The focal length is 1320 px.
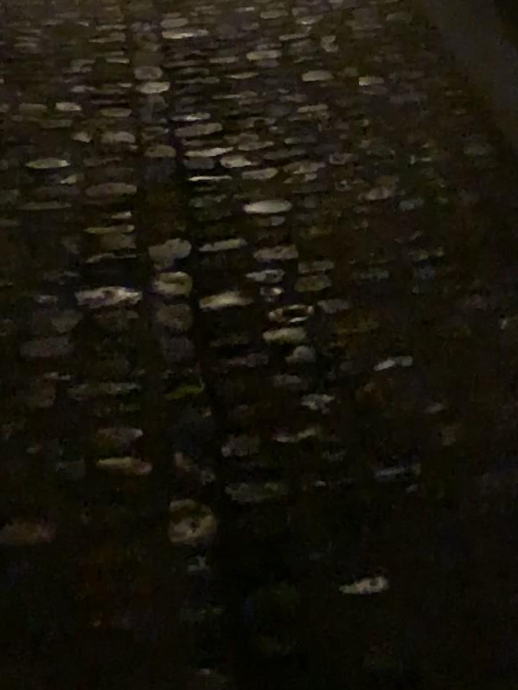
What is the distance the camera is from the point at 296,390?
232cm

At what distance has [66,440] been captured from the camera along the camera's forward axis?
87.3 inches

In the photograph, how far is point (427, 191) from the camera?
295cm

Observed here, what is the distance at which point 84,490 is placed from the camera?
2.11 m

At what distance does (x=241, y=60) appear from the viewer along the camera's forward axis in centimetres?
382

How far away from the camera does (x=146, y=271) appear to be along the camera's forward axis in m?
2.72

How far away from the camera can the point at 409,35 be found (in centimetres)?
392

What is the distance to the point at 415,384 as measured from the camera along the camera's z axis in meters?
2.30

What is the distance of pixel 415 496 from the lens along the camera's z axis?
2041mm
